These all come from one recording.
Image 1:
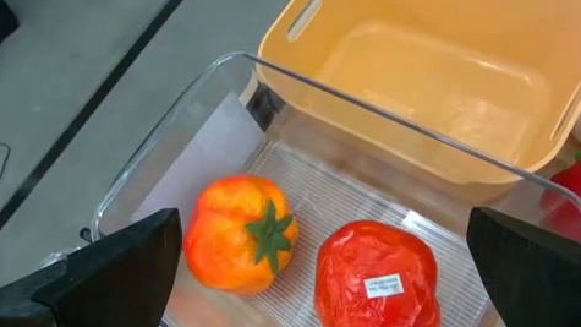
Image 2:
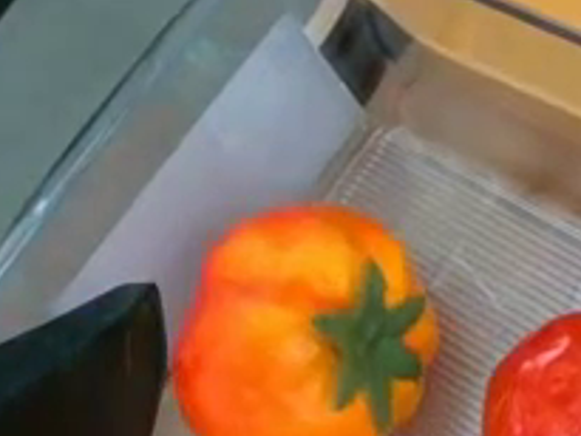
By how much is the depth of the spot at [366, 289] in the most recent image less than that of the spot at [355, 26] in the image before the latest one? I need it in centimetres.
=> 10.1 cm
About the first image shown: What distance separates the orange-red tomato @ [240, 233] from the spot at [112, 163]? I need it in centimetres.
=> 140.8 cm
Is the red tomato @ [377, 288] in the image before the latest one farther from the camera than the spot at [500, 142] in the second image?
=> no
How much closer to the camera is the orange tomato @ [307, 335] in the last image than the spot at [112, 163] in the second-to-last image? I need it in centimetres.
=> 124.8 cm
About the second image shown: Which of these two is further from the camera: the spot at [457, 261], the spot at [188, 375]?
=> the spot at [457, 261]
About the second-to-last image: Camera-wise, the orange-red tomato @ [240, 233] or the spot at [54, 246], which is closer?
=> the orange-red tomato @ [240, 233]
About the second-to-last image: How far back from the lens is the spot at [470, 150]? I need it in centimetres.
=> 19.6 cm
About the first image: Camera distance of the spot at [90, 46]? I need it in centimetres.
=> 182.5 cm
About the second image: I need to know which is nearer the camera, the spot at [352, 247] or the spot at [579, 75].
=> the spot at [352, 247]
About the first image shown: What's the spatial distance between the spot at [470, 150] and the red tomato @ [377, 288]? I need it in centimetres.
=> 8.8 cm
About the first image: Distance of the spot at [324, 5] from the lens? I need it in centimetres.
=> 32.9 cm
